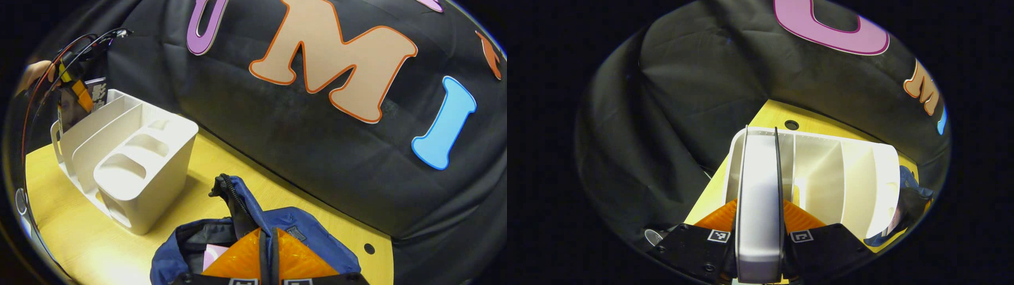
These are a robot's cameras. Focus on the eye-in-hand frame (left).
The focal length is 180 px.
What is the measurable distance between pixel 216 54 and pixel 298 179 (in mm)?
537

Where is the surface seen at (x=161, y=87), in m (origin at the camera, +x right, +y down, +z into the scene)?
(-0.392, -0.267, 0.641)

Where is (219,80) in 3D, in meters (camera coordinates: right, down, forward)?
(-0.111, -0.226, 0.526)

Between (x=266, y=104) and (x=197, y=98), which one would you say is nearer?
(x=266, y=104)

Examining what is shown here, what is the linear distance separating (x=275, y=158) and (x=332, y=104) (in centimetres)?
28.0

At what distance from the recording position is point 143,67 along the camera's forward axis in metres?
0.604

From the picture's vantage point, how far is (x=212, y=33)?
42.5 centimetres

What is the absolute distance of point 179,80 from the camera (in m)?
0.598

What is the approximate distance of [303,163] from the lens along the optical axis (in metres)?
0.538

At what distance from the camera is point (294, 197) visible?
0.559 m

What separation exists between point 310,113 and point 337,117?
7.3 centimetres

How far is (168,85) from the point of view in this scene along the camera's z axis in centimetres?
63.1

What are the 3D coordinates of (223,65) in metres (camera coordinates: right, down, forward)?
(-0.096, -0.266, 0.490)

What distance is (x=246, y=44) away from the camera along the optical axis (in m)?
0.419

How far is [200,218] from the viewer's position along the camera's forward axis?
368 mm

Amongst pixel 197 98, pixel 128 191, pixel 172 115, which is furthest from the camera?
pixel 197 98

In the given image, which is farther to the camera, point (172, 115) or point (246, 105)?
point (246, 105)

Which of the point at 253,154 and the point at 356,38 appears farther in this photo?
the point at 253,154

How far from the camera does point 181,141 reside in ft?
1.095

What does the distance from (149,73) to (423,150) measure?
3.339 feet

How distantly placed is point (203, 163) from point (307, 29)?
0.534 m

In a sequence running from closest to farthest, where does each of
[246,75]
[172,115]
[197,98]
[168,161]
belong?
[168,161]
[172,115]
[246,75]
[197,98]

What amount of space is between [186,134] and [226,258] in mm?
322
